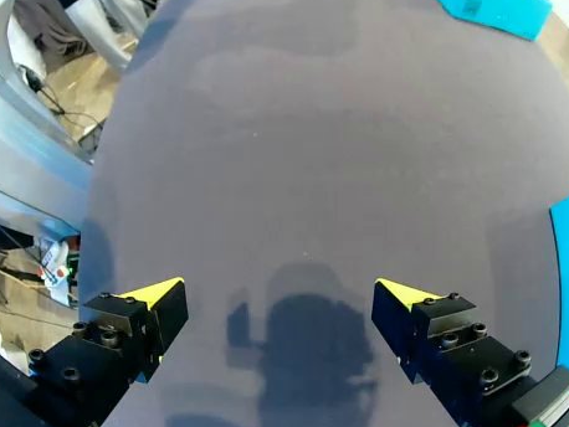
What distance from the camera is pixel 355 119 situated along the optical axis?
282mm

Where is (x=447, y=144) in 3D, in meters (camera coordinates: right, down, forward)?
(0.198, -0.079, 0.264)

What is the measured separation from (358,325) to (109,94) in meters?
1.937

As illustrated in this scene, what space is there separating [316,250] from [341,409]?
16.9 cm

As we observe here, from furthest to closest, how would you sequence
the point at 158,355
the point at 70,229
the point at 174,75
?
the point at 70,229, the point at 174,75, the point at 158,355

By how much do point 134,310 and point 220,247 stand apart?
0.185 meters

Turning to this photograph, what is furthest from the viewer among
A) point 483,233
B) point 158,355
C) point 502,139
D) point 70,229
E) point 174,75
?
point 70,229

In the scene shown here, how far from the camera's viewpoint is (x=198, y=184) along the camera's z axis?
0.909ft

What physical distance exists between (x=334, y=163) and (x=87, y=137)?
3.550 feet

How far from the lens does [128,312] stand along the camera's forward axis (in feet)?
0.229

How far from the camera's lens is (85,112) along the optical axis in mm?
1367

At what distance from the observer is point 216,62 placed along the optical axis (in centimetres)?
32.9

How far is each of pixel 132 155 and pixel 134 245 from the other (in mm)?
121

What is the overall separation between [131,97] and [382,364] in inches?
19.04

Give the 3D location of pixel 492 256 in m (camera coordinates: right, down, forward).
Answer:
(0.234, 0.055, 0.224)

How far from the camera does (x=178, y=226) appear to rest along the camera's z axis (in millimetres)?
266

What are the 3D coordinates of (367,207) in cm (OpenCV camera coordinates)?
(8.3, -0.5, 25.4)

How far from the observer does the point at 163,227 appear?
0.267 m

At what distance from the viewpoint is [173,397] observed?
214mm

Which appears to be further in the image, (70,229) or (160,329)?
(70,229)

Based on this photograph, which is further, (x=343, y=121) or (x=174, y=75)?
(x=174, y=75)

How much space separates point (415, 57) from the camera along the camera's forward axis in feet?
0.998

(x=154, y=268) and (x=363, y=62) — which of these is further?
(x=363, y=62)
